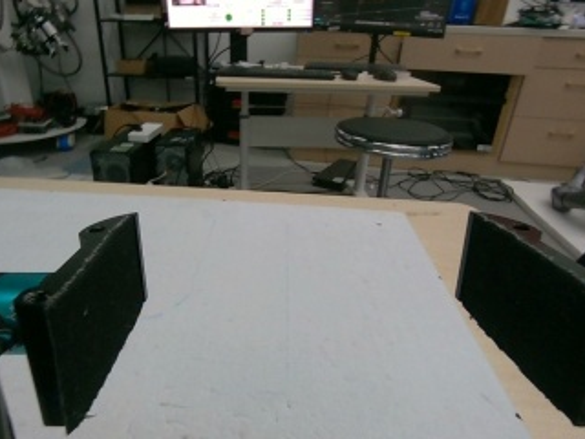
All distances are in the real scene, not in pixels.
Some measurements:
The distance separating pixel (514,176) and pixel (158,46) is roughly 2.81 m.
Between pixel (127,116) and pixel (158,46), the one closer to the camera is pixel (127,116).
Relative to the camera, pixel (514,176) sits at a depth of 2.67 m.
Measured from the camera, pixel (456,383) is 0.23 m away.
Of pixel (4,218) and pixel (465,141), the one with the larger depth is pixel (465,141).
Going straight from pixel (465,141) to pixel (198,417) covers 2.80 m.
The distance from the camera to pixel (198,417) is 0.20 m.
